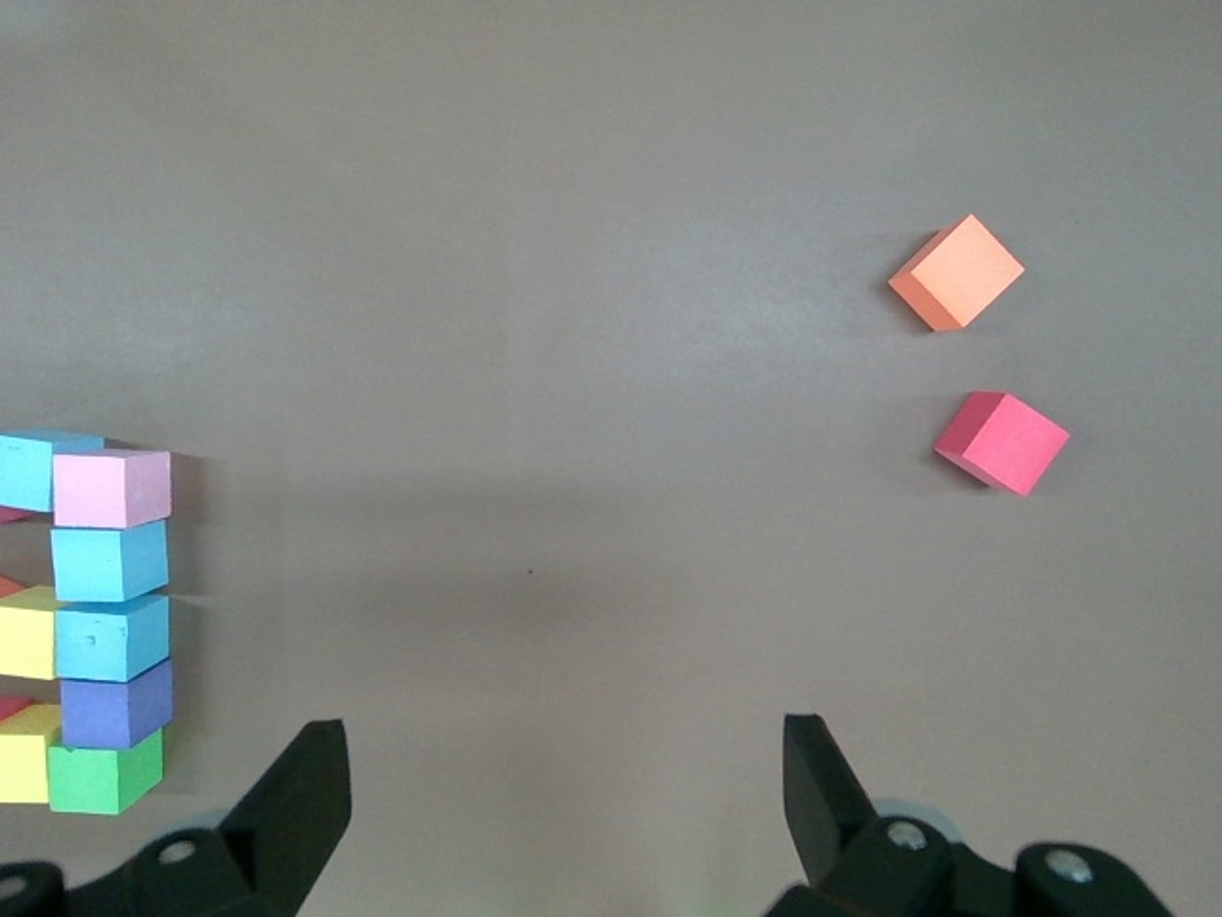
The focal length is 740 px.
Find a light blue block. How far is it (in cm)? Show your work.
Position in the image: (104, 564)
Edges: (108, 530), (113, 600)
Size in pixels = √((113 − 108)² + (600 − 530)²) = 70 px
True size ≈ 6.0 cm
Distance from the camera = focal length × true size ÷ size in pixels = 740 × 6.0 ÷ 70 = 63.4 cm
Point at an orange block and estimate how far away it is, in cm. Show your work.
Position in the image: (961, 268)
Edges: (926, 244), (986, 305)
Size in pixels = √((986 − 926)² + (305 − 244)²) = 86 px
True size ≈ 6.5 cm
Distance from the camera = focal length × true size ÷ size in pixels = 740 × 6.5 ÷ 86 = 55.9 cm
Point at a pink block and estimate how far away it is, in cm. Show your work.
Position in the image: (999, 438)
Edges: (959, 414), (1044, 468)
Size in pixels = √((1044 − 959)² + (468 − 414)²) = 101 px
True size ≈ 7.6 cm
Distance from the camera = focal length × true size ÷ size in pixels = 740 × 7.6 ÷ 101 = 55.7 cm
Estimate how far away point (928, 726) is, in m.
0.656
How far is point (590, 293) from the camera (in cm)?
62.7
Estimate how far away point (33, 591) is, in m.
0.662
